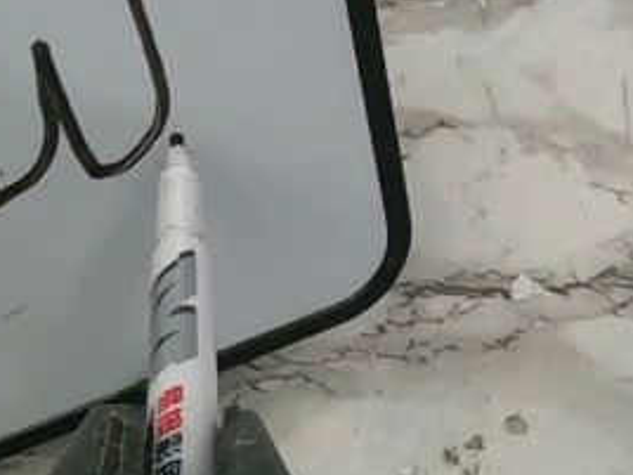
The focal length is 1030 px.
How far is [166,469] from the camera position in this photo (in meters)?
0.128

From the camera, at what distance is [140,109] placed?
19.4 cm

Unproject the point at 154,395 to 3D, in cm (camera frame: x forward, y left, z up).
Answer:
(14.3, 2.3, -2.2)

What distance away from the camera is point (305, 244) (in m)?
0.223

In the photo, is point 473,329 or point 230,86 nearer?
point 230,86

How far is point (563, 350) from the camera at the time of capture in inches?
10.74

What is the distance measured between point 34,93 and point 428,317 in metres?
0.128

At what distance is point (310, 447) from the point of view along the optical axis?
25.7 centimetres

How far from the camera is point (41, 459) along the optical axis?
245 mm

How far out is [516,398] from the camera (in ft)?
0.876

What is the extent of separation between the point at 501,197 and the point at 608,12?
0.069 metres

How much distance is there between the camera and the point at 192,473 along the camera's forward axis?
128 mm

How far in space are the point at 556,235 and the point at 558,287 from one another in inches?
0.59

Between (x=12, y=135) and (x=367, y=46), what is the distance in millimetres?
70

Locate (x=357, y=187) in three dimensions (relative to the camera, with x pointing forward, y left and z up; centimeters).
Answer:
(22.0, -0.8, 1.0)

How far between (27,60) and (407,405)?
5.26 inches

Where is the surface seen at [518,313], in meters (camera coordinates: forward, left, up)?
(0.276, -0.052, -0.020)

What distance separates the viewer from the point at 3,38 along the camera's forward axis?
0.178m
